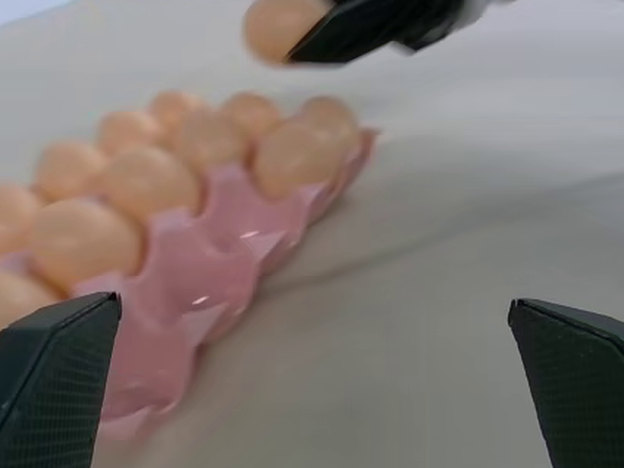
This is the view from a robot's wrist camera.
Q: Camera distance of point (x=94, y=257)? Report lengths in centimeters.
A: 19.4 centimeters
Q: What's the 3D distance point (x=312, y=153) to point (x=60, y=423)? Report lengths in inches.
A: 7.8 inches
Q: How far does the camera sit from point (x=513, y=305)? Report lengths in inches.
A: 4.2 inches
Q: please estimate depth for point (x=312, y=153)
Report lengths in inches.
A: 10.1 inches
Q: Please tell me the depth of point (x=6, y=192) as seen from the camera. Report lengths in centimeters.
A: 21.6 centimeters
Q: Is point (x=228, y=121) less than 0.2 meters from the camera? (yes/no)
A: no
